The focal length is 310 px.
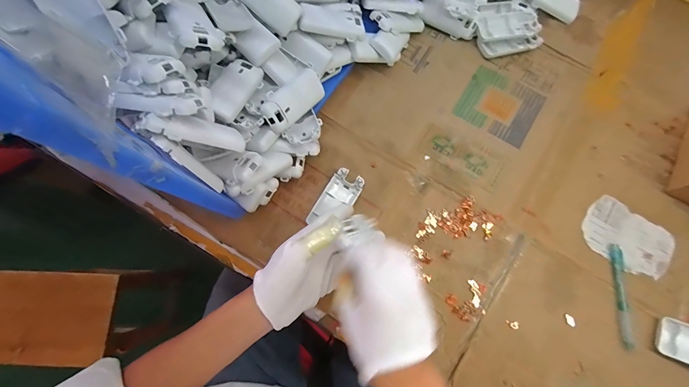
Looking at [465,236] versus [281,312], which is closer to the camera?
[281,312]

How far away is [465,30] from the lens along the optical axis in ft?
1.617

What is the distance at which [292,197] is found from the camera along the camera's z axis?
0.446 metres

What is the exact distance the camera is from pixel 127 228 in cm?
152.5

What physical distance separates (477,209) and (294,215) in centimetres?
25.8

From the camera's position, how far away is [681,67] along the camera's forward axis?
49.6 centimetres

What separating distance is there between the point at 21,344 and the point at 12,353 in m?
0.022

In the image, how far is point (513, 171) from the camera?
45.3 cm

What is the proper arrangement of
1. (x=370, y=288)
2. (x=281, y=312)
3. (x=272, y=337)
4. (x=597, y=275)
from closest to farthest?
(x=370, y=288), (x=281, y=312), (x=597, y=275), (x=272, y=337)

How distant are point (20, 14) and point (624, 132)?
2.350 ft

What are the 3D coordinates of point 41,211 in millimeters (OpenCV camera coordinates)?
(-1218, 71, 1211)

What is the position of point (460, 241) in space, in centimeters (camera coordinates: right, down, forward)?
(15.9, 6.6, 42.8)

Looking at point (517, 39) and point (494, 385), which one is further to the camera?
point (517, 39)

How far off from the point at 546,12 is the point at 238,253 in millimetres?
617

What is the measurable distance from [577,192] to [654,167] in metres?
0.120

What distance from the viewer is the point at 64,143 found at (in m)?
0.162

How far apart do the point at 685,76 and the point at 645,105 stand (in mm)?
88

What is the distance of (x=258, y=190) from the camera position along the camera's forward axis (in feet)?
1.271

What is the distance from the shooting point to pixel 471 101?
0.476m

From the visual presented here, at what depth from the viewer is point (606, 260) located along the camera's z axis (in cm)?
41.9

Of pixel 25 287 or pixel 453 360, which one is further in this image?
pixel 25 287

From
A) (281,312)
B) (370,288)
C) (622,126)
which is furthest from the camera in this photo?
(622,126)

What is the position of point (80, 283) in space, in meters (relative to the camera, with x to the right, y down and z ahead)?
(-0.621, 0.212, 0.710)
